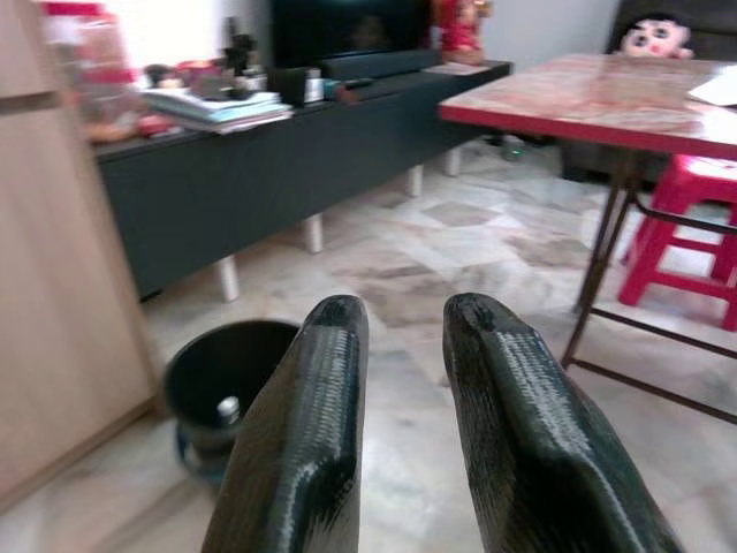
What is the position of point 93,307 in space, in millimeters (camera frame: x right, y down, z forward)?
(-530, 50, 871)

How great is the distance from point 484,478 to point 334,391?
0.028 meters

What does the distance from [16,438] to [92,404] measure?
12.8 cm

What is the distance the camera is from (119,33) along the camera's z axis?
3.295 ft

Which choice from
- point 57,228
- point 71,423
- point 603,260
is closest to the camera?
point 57,228

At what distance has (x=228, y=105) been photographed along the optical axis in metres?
1.080

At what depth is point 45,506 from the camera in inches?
37.17

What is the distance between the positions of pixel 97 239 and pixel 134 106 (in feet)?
1.320

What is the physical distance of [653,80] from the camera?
839 mm

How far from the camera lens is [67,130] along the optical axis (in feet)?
2.450

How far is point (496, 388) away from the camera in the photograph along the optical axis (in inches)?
2.59

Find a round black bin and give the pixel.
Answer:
(225,375)

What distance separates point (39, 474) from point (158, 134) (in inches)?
28.87

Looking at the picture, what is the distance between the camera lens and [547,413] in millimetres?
60

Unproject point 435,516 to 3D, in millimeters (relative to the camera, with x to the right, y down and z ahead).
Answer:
(115, 464, 921)

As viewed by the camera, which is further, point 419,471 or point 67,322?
point 419,471

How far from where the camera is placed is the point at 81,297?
847 millimetres

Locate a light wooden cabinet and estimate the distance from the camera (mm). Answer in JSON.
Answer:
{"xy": [58, 277], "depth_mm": 805}

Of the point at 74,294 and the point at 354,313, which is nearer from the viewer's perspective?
the point at 354,313

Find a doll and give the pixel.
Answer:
[648, 36]
